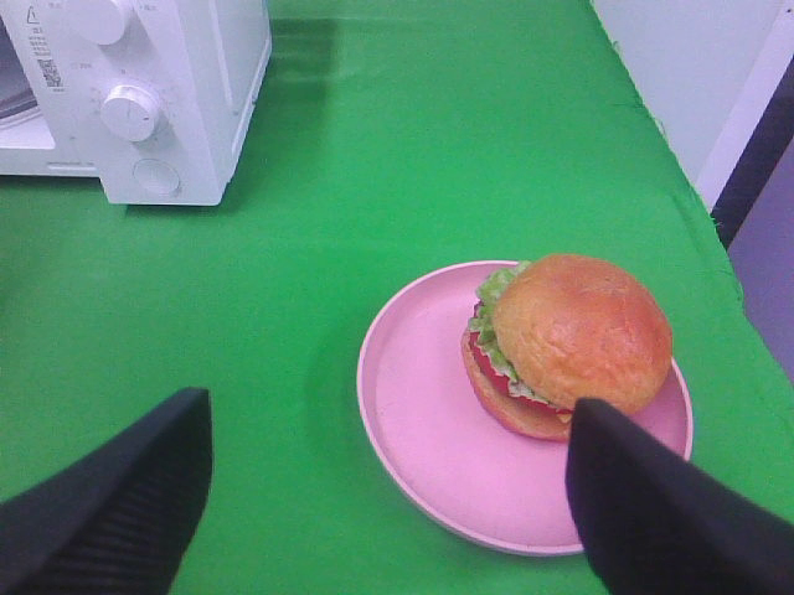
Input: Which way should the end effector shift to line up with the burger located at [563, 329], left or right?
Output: right
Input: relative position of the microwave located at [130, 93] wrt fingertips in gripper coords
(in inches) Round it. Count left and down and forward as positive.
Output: 7, -1, 14
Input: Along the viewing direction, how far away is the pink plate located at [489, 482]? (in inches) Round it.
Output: 14
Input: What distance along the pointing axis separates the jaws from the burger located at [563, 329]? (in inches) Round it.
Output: 8
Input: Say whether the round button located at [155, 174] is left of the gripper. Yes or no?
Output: Yes
